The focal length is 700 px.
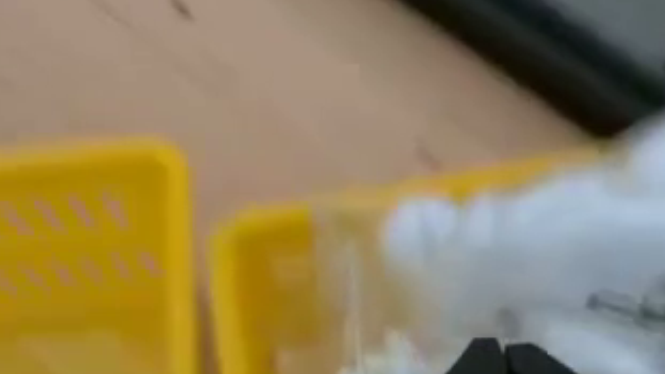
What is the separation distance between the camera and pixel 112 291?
18.3 centimetres

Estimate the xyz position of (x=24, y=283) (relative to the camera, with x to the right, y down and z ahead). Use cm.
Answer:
(-7.5, 2.4, 18.1)

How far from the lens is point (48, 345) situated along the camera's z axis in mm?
183

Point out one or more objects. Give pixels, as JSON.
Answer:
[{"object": "clear plastic packet", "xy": [642, 289]}]

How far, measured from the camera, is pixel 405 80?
216 mm

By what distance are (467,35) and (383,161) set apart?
5.1 centimetres

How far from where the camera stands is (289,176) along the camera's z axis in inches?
8.01

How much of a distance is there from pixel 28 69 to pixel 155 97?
0.128 ft

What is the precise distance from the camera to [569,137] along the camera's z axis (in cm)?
20.4

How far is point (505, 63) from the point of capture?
213 mm

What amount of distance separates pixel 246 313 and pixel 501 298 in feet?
0.175

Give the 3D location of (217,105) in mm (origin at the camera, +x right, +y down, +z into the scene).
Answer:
(-33, -24, 215)

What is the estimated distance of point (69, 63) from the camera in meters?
0.225

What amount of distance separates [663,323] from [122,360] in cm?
13.0

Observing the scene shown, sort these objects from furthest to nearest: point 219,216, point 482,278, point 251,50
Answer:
point 251,50
point 219,216
point 482,278

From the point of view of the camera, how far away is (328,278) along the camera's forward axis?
138 mm

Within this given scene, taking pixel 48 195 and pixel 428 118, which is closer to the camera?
pixel 48 195

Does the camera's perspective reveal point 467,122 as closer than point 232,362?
No
